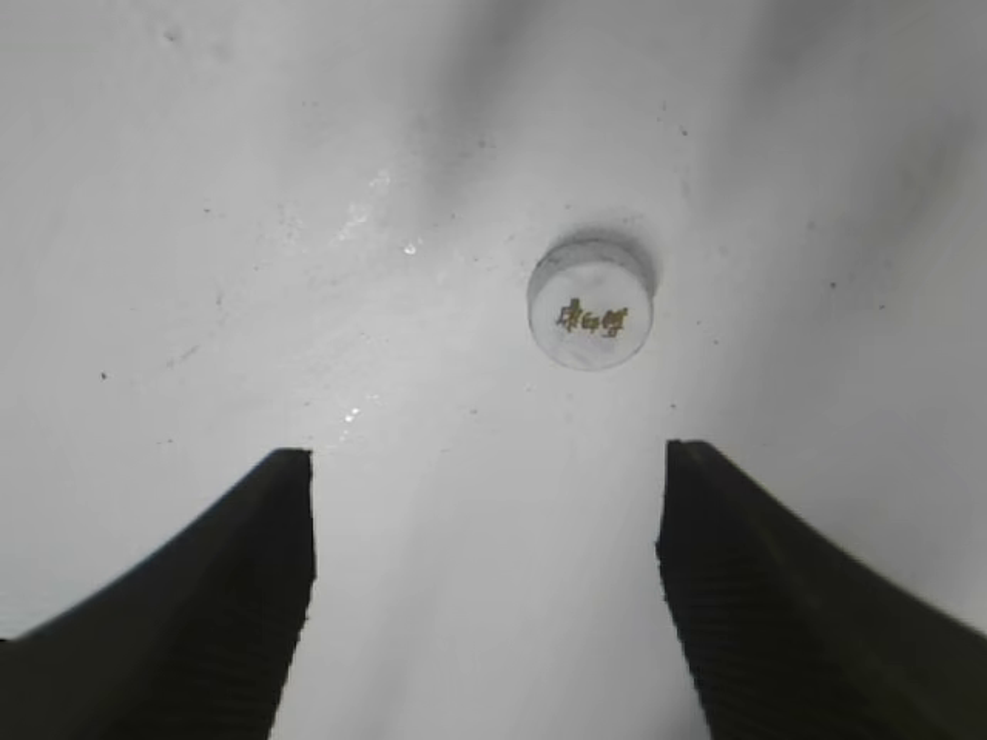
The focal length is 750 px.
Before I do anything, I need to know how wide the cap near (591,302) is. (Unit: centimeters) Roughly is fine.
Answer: 3 centimetres
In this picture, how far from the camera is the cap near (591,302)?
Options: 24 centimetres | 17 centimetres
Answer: 17 centimetres
